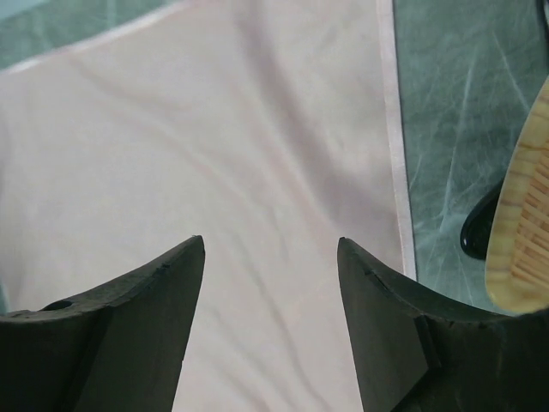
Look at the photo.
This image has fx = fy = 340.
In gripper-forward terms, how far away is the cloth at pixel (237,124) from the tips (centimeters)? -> Roughly 11.9 cm ahead of the tips.
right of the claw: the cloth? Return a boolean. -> False
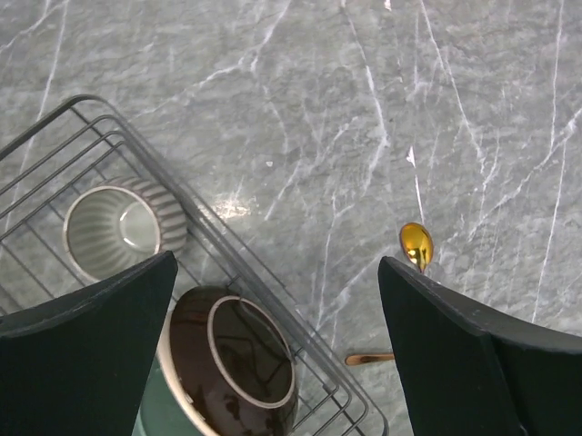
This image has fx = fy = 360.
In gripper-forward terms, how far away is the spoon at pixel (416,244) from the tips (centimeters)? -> Roughly 17.2 cm ahead of the tips.
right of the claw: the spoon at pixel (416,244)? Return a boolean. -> True
